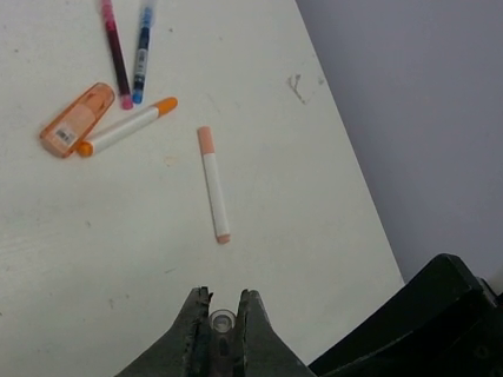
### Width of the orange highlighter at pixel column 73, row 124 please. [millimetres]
Best guess: 25 mm.

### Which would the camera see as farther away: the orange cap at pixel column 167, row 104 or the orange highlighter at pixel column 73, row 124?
The orange cap, by depth.

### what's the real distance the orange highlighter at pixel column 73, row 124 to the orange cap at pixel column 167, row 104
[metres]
I'd say 0.108 m.

